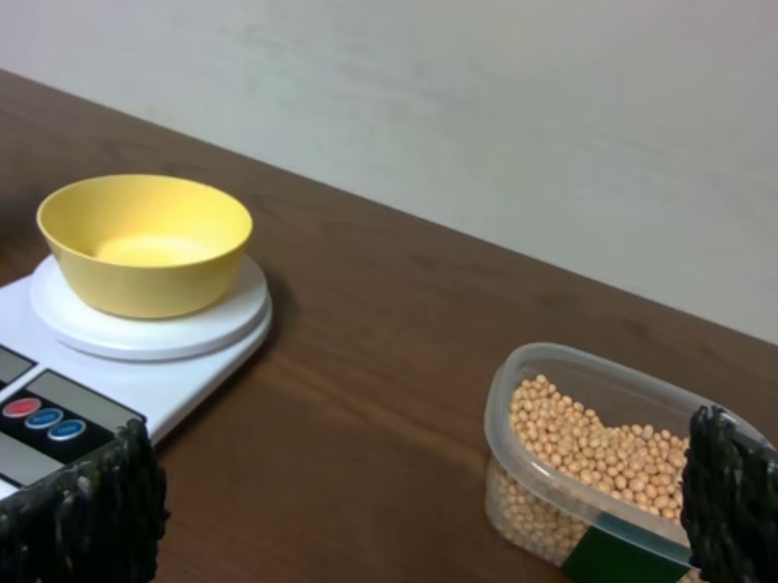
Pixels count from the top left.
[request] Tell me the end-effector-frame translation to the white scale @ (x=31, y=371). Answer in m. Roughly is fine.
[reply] left 0.21, then down 0.09, then forward 0.16
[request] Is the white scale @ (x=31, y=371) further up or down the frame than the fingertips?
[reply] up
